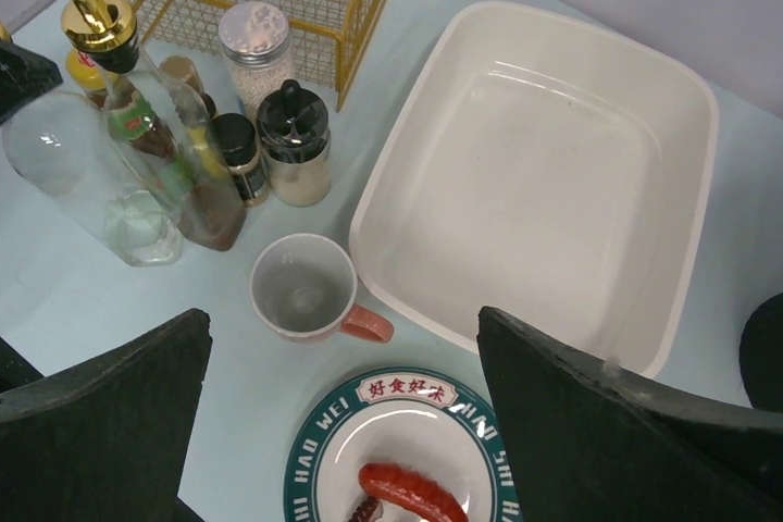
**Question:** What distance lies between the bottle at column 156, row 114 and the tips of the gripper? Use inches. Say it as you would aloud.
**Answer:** eight inches

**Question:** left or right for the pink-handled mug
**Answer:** left

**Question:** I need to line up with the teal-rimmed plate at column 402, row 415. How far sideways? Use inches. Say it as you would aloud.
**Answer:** right two inches

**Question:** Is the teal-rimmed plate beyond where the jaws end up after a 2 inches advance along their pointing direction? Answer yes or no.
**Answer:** yes

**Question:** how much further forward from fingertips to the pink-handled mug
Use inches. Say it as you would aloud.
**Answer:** seven inches

